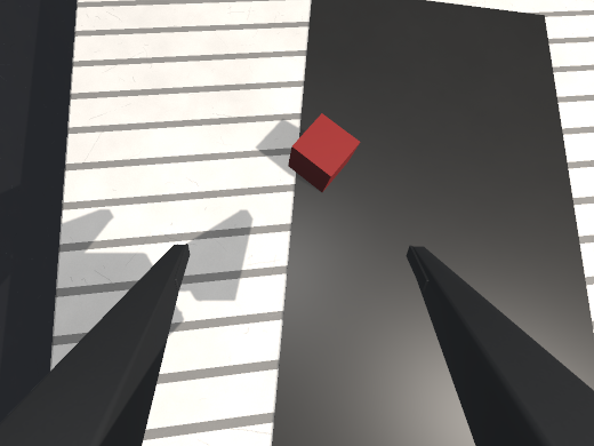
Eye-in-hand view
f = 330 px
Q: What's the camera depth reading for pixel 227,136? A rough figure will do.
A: 235 millimetres
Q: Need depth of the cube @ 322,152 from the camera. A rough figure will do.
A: 205 millimetres
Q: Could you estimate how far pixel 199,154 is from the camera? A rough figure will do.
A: 230 millimetres
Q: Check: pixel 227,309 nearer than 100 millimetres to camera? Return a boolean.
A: False
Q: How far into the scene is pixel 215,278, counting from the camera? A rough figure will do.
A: 212 millimetres
